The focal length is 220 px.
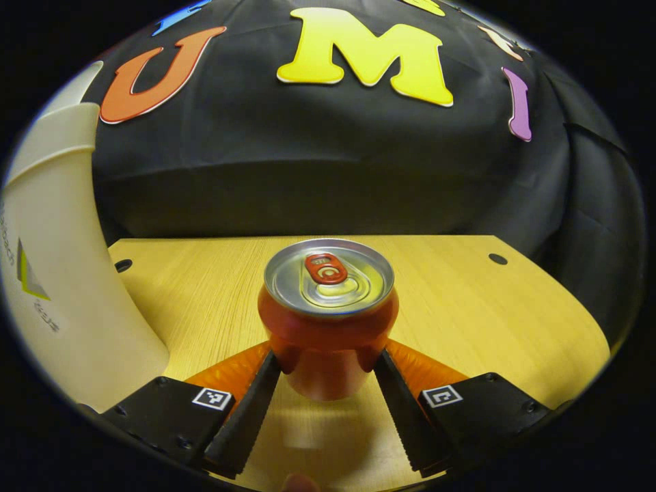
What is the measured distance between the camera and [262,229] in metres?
0.415

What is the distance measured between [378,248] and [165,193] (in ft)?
1.411

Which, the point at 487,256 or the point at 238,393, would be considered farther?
the point at 487,256

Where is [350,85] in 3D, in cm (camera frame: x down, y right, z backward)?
(-30.1, 3.6, -26.6)

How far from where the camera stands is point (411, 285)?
30.3 centimetres

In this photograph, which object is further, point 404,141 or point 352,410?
point 404,141

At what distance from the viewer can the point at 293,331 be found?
78 mm

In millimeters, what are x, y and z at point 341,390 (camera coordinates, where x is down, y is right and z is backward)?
(101, 8, -107)

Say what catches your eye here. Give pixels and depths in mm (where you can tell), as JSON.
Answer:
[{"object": "can", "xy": [328, 277], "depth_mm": 87}, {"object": "garbage bin", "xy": [66, 273]}]

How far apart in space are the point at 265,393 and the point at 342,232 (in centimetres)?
37.9

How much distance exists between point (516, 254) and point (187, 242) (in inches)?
30.52

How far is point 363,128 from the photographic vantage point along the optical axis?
314 millimetres

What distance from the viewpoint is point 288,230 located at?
0.427m

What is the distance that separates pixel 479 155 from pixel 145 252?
749 millimetres

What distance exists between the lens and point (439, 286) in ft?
0.983

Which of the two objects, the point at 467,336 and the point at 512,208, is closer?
the point at 467,336

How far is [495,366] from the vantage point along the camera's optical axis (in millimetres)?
156

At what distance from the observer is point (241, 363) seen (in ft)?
0.326
